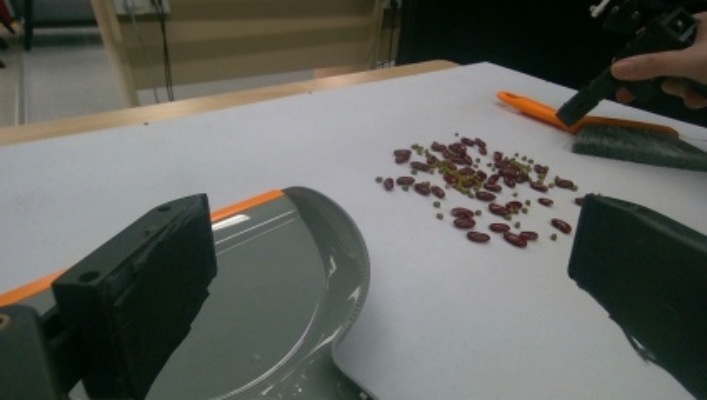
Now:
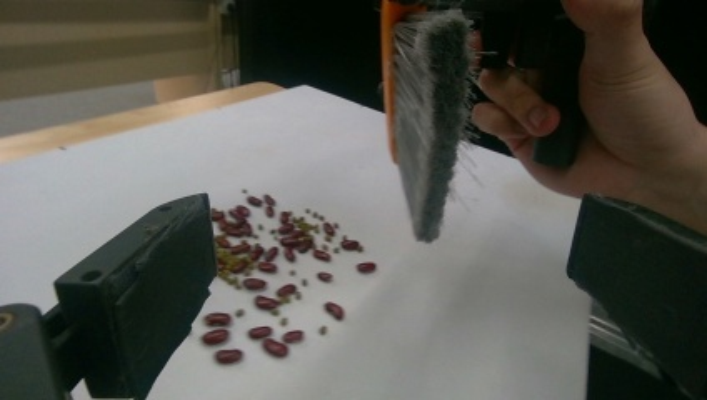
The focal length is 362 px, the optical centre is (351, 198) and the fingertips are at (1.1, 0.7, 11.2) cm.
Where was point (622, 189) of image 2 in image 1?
out of view
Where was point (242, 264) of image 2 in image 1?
[471, 182]
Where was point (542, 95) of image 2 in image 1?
out of view
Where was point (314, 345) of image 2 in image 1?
[547, 246]
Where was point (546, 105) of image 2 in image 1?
out of view
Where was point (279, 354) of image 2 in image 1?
[519, 244]
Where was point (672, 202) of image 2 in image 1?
out of view
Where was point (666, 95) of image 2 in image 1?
out of view
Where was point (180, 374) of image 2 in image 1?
[442, 240]
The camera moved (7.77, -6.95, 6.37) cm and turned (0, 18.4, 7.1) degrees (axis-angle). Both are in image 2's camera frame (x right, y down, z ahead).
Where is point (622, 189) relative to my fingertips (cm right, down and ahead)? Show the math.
In image 1: out of view, so can't triangulate
Estimated depth ≈ 19.9 cm
Right of the camera ≈ 15.1 cm
Down from the camera ≈ -0.5 cm
From the fingertips = (right, down, depth) - fingertips = (15.1, -0.5, 19.9) - (1.1, 0.7, 11.2) = (14.0, -1.2, 8.7) cm
Is that point where the fingertips would close? no
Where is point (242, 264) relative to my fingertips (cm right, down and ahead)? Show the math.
In image 1: (471, 182)
Lens distortion: small
Corrected for the turn = (471, 182) rotated by (0, -18.4, -7.1) degrees = (348, 176)
Shift in x = 348 - 242 = 106 px
Pixels from centre = 348 - 351 = -3 px
Depth = (focal length × move right - pixels from centre × move ahead) / shift = (362 × 7.77 - (-3) × 6.37) / 106 = (2812.74 - (-19.11)) / 106 = 2831.85 / 106 = 26.7 cm
Right of the camera = (x - centre x) × depth / focal length = (242 - 351) × 26.7 / 362 = -8.0 cm
Down from the camera = (y - centre y) × depth / focal length = (264 - 198) × 26.7 / 362 = 4.9 cm
From the fingertips = (right, down, depth) - fingertips = (-8.0, 4.9, 26.7) - (1.1, 0.7, 11.2) = (-9.1, 4.2, 15.5) cm
Is that point where the fingertips would close? no
